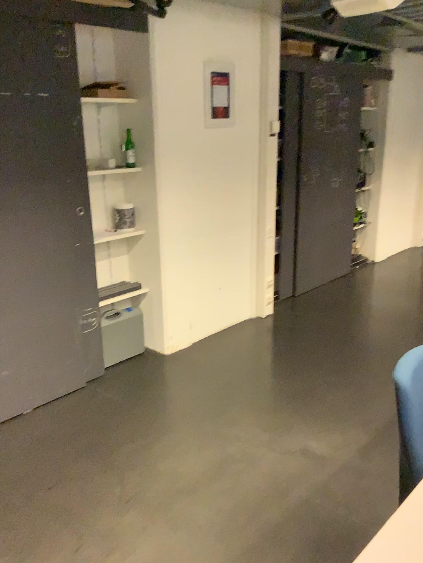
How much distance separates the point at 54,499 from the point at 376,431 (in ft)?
5.16

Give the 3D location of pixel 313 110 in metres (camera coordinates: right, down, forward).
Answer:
(0.87, -1.46, 4.60)

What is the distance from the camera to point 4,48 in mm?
2490

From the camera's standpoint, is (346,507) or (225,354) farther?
(225,354)

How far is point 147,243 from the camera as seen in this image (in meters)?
3.59

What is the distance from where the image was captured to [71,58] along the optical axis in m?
2.85

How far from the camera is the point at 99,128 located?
3.31 m

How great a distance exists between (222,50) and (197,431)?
249 cm

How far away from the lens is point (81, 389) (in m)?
3.19

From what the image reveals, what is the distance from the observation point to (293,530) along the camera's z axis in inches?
80.8

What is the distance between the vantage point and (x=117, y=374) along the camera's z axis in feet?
11.1

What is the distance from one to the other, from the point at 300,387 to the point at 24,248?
1.76 m

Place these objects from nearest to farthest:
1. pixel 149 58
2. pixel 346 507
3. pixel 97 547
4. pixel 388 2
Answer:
pixel 97 547 < pixel 346 507 < pixel 388 2 < pixel 149 58

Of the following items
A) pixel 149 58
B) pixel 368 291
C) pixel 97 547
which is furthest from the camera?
pixel 368 291

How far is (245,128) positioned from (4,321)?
221cm

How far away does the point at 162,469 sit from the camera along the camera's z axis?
243cm

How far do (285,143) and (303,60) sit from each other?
2.14 feet

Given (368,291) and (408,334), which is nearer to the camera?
(408,334)

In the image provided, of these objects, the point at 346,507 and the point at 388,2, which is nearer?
the point at 346,507

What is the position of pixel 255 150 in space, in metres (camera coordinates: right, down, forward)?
(0.33, -0.98, 4.01)

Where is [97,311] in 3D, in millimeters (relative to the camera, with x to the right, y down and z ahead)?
(-700, 184, 3254)

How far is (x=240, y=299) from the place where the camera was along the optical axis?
4.23 metres

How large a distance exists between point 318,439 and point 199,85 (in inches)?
91.2
